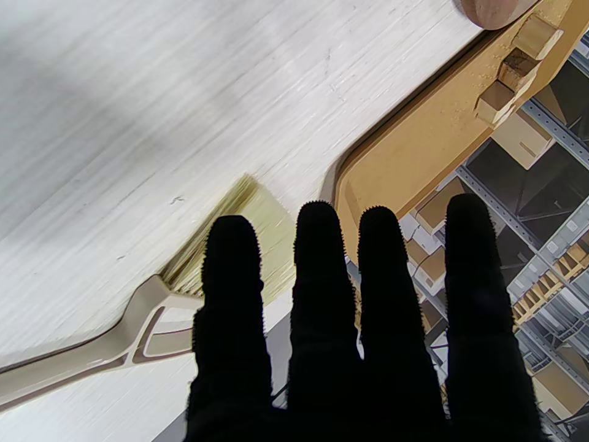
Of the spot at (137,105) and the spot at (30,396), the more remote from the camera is the spot at (30,396).
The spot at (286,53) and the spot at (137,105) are 62 millimeters apart.
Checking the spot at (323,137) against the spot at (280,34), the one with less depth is the spot at (280,34).
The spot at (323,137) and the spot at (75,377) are 189 millimeters apart.
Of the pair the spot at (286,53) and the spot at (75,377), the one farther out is the spot at (75,377).
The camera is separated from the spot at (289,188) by 214 millimeters.
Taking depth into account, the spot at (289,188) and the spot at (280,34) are 96 millimeters apart.
